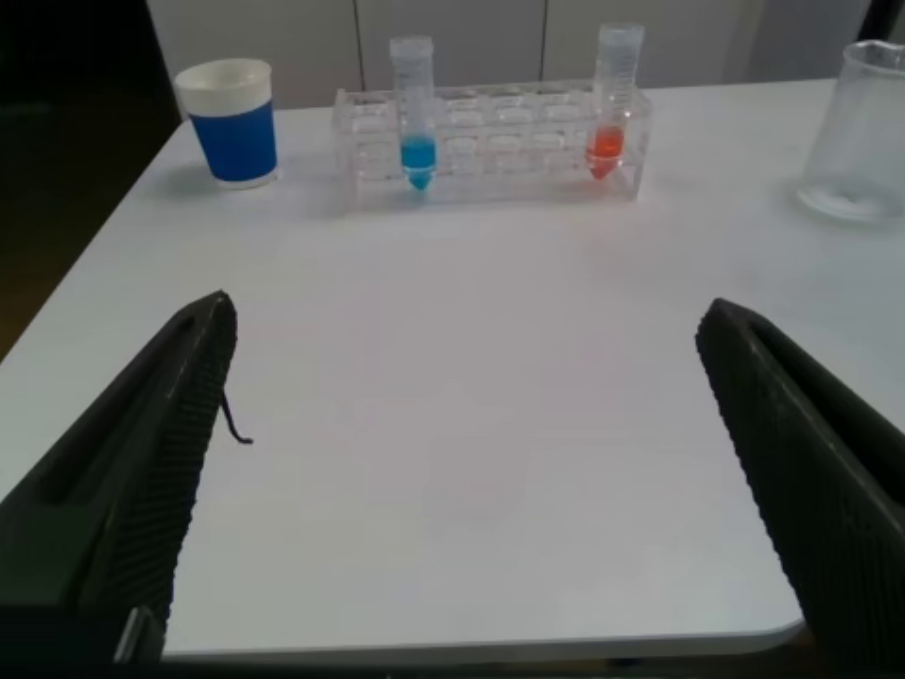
[INFO] estimated depth of the blue-sleeved cup at (x=225, y=95) (cm): 47.7
[INFO] the blue-sleeved cup at (x=225, y=95) longest visible dimension (cm): 10.6
[INFO] width of the blue-sleeved cup at (x=225, y=95) in scene (cm): 6.3
